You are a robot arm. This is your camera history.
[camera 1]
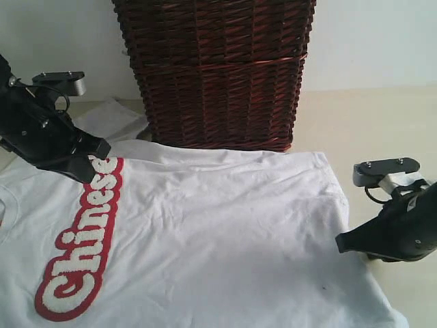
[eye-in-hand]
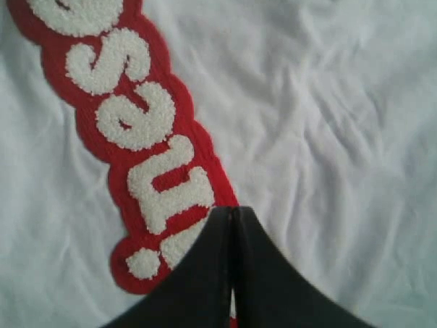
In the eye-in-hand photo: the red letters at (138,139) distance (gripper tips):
117 mm.
